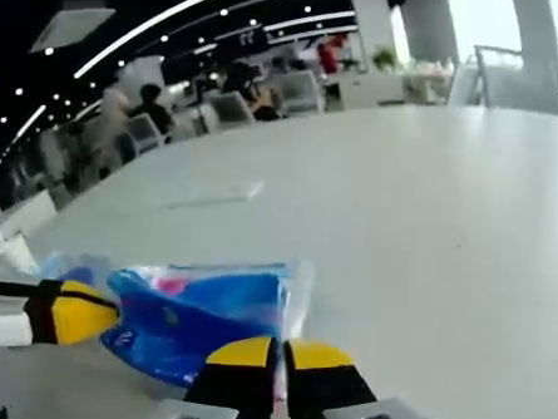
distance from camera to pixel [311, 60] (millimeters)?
About 4607 mm

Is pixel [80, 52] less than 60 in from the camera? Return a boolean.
False

